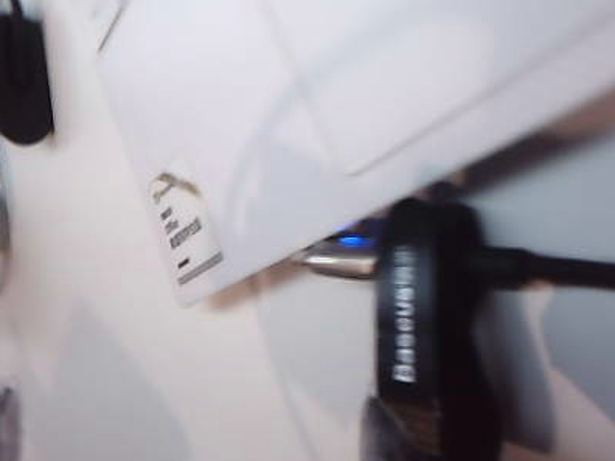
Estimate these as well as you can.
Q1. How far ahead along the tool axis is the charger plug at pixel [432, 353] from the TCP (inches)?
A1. 0.6 inches

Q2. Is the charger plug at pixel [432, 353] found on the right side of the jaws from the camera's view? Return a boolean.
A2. True

